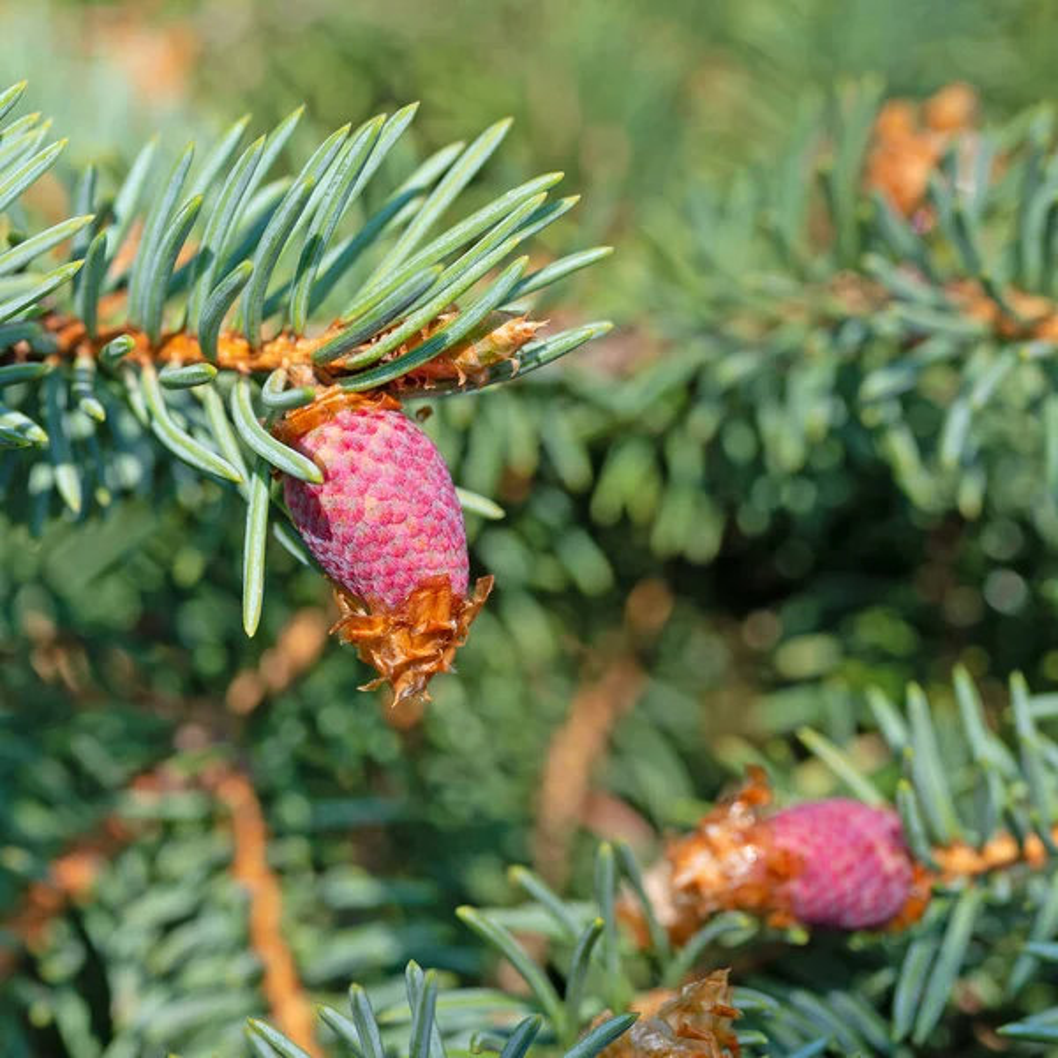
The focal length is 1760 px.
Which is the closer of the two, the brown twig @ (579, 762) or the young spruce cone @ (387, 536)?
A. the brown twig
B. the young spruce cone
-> B. the young spruce cone
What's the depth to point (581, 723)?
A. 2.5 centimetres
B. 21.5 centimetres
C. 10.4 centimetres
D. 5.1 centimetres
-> B. 21.5 centimetres
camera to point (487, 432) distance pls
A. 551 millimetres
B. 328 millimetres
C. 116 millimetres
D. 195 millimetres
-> D. 195 millimetres
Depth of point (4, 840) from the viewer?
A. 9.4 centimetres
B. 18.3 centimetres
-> B. 18.3 centimetres
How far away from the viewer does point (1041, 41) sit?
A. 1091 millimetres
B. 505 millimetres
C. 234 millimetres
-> C. 234 millimetres
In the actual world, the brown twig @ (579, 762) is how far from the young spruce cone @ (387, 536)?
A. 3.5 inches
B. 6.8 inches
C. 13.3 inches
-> A. 3.5 inches
